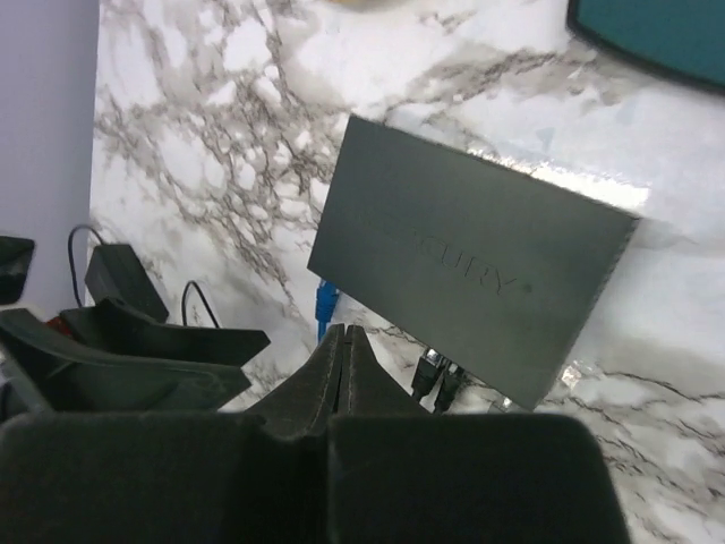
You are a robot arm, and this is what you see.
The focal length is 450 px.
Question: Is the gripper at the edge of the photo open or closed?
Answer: It appears to be closed.

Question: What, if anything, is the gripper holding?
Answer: It does not appear to be holding anything.

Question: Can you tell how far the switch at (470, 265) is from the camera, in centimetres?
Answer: around 21.9 cm

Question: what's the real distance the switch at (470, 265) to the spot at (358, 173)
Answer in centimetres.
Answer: around 8.5 cm

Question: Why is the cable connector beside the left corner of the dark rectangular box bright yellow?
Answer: That connector is blue, not yellow.

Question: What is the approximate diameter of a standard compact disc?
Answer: A standard compact disc is about 12 centimetres in diameter.

